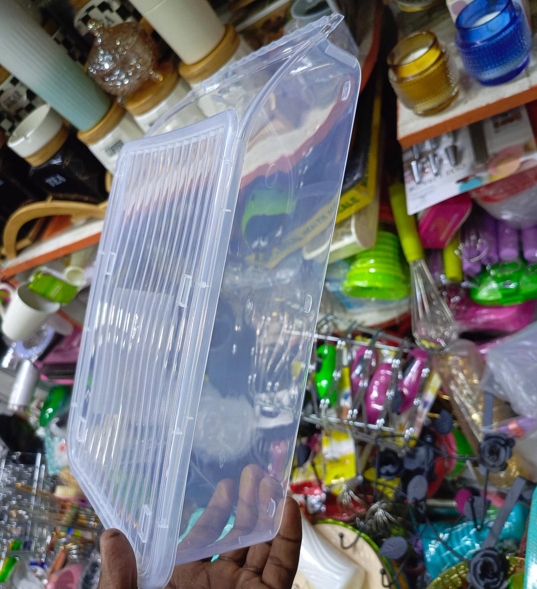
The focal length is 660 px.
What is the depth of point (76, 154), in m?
0.830
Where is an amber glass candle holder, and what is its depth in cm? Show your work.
Position in the image: (423, 73)
Endpoints: (408, 36), (437, 112)
Size in the image = sqrt((437 - 408)**2 + (112 - 36)**2) = 81 px
Real size ~ 8.5 cm
Distance from the camera = focal length * real size / size in the image = 660 * 8.5 / 81 = 69.3 cm
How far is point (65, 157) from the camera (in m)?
0.821
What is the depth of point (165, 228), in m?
0.593
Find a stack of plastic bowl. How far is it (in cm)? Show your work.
Position in the image: (379, 271)
Endpoints: (360, 296), (398, 240)
Size in the image = sqrt((398 - 360)**2 + (296 - 240)**2) = 68 px
Real size ~ 9.2 cm
Distance from the camera = focal length * real size / size in the image = 660 * 9.2 / 68 = 89.3 cm
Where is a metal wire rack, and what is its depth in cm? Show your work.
Position in the image: (355, 416)
Endpoints: (333, 315), (400, 453)
Size in the image = sqrt((400 - 333)**2 + (453 - 315)**2) = 153 px
Real size ~ 21.5 cm
Distance from the camera = focal length * real size / size in the image = 660 * 21.5 / 153 = 92.7 cm
